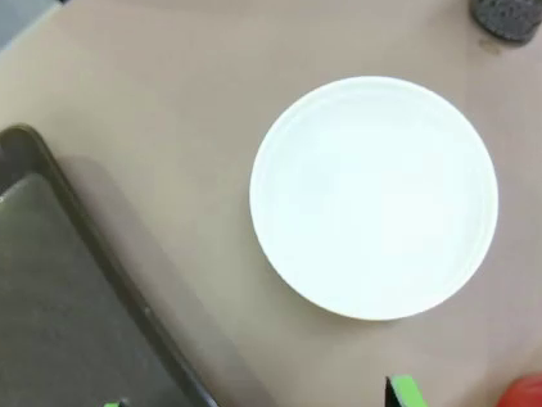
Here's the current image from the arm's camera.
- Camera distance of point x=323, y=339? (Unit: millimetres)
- about 238 mm
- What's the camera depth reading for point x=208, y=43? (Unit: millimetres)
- about 284 mm
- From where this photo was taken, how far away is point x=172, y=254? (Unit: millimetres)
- about 248 mm
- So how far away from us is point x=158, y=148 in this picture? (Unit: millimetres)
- about 264 mm
